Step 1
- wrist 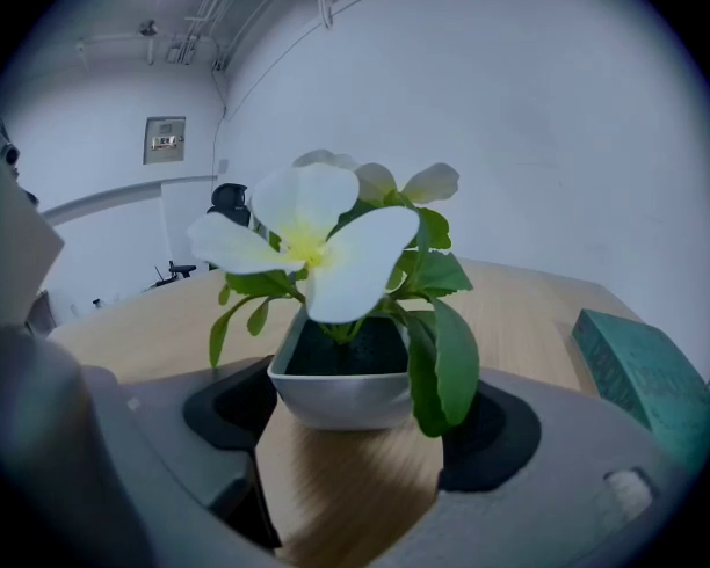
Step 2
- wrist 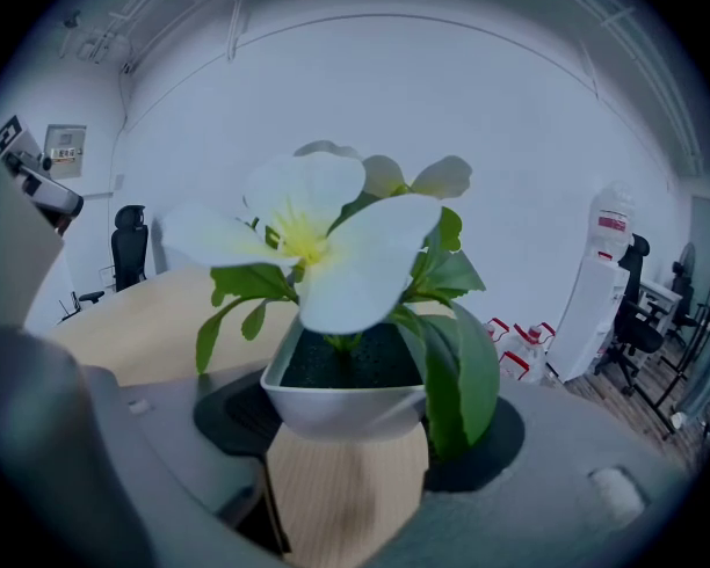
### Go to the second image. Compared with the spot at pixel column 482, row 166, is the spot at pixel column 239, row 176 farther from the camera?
yes

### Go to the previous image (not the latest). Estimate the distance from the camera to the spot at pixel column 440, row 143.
I'd say 0.427 m.

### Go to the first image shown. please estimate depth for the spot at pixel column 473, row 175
It's roughly 0.409 m from the lens.

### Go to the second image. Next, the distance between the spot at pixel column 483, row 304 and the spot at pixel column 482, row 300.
Looks like 0.021 m.

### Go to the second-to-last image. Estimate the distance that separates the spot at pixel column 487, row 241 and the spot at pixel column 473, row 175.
0.203 m or so.

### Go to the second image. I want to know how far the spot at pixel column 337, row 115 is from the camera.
The depth is 0.583 m.

